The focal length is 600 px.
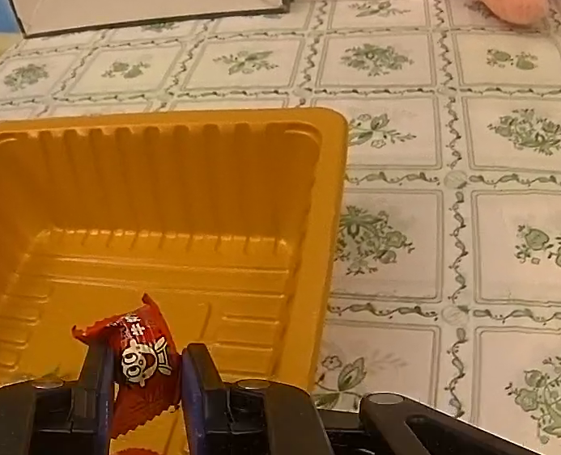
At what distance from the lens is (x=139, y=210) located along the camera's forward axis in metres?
0.333

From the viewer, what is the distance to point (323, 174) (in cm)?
26.0

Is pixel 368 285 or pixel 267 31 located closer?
pixel 368 285

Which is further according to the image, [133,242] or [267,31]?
[267,31]

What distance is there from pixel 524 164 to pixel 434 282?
0.331 ft

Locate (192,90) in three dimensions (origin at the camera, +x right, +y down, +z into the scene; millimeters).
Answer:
(-63, -101, 436)

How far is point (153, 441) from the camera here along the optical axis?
24.8 centimetres

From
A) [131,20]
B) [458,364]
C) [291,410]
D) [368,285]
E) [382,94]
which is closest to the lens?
[291,410]

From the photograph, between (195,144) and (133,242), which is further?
(133,242)

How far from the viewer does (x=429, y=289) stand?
28.9cm

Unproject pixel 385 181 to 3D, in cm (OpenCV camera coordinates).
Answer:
(6.1, -2.6, 34.3)

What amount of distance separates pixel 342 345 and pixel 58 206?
186 millimetres

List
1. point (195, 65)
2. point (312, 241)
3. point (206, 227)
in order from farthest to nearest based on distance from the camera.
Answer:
point (195, 65), point (206, 227), point (312, 241)

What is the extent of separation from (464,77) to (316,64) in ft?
0.360

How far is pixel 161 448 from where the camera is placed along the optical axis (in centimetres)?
24.5

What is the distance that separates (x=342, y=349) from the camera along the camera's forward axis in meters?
0.273

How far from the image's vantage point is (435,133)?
1.194ft

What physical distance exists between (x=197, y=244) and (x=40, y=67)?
0.290 meters

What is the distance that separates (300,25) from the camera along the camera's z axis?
489 millimetres

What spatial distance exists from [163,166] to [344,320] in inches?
4.87

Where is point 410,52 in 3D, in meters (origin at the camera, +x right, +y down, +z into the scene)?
(0.101, -0.129, 0.436)

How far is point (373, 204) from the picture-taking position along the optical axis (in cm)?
33.4

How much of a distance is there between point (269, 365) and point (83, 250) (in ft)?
0.448
